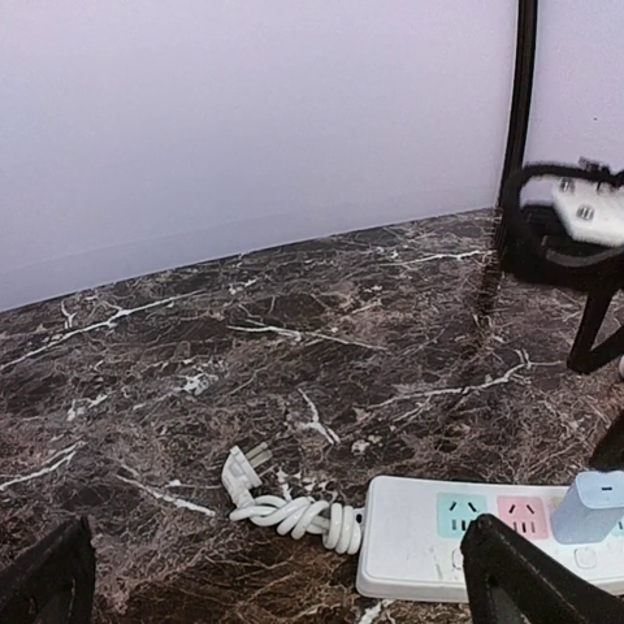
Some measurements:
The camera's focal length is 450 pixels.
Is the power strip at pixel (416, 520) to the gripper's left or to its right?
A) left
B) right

B

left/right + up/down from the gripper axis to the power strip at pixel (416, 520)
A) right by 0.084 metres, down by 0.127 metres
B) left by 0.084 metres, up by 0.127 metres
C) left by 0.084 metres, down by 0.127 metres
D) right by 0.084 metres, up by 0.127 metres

A

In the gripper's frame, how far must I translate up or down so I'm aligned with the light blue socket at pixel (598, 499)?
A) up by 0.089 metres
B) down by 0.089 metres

B

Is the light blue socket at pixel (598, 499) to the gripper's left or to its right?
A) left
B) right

B

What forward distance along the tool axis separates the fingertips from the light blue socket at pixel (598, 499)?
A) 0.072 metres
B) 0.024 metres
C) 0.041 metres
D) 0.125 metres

A

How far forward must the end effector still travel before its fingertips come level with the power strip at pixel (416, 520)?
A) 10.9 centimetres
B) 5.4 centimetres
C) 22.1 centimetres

A

